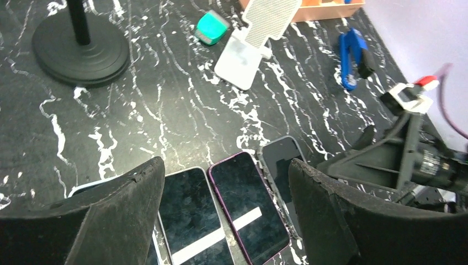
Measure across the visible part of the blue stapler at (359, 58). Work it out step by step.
Real size ~ 6.4 cm
Opposite edges: (341, 60), (372, 58)
Size in pixels = sqrt((372 - 341)**2 + (60 - 58)**2) = 31 px
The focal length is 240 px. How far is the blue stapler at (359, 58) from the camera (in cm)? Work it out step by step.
Depth = focal length * real size / size in pixels = 240 * 6.4 / 31 = 49.5 cm
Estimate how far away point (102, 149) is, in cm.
28.9
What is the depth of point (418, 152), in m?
0.308
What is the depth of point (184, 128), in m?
0.338
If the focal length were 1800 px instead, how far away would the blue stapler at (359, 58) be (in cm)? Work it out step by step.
Depth = focal length * real size / size in pixels = 1800 * 6.4 / 31 = 371.6 cm
